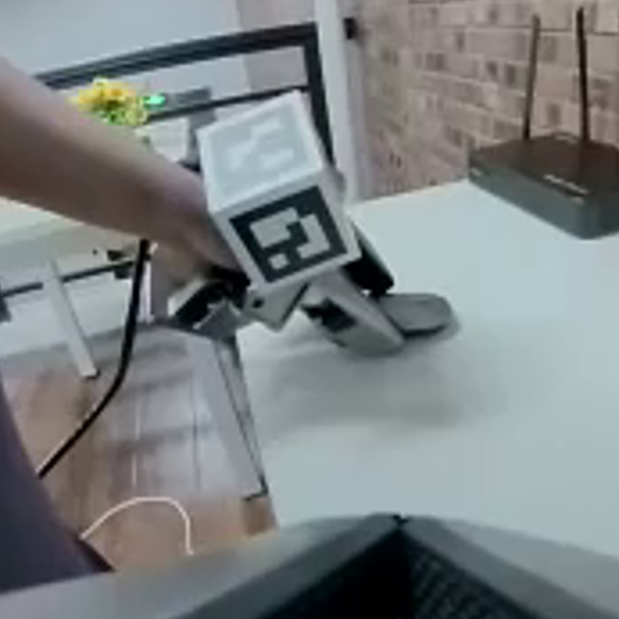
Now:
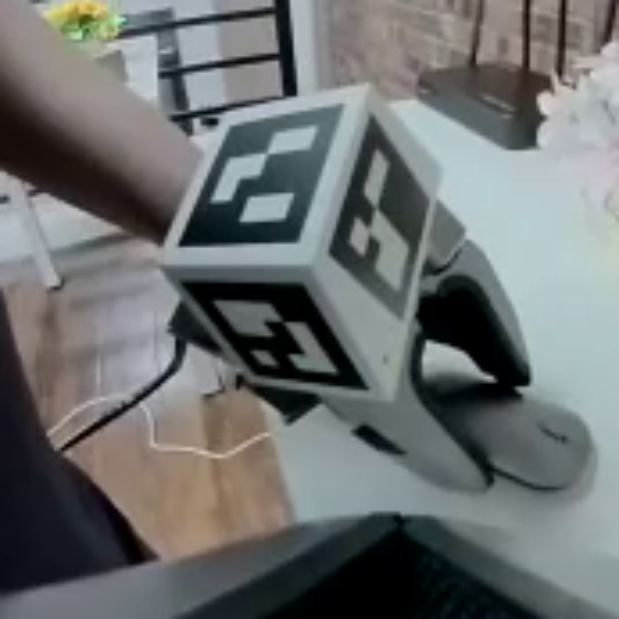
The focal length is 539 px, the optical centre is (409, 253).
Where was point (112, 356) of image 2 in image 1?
[148, 452]
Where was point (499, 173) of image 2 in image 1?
[577, 271]
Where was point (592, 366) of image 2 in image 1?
out of view
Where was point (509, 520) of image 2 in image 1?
out of view
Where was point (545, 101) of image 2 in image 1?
out of view
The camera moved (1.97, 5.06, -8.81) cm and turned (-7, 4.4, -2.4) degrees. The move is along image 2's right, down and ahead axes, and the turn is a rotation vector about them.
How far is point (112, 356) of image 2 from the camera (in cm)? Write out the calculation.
In image 1: (148, 452)
Lens distortion: too large to triangulate
Depth by eye ~ 142.5 cm
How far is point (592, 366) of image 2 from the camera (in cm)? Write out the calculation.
In image 1: out of view, so can't triangulate
Depth by eye ~ 33.9 cm
